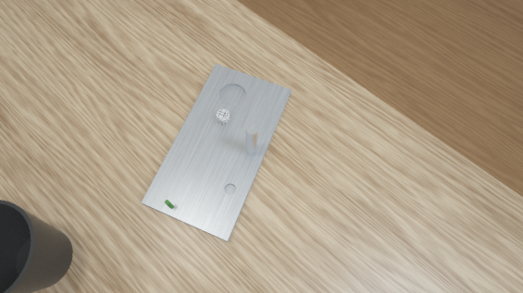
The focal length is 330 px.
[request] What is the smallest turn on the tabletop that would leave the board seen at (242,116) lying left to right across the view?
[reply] 68 deg
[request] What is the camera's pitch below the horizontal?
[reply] 68 deg
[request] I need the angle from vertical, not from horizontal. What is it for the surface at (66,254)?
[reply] 8 deg
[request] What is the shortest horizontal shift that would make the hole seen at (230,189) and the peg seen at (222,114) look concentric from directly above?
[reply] 0.08 m
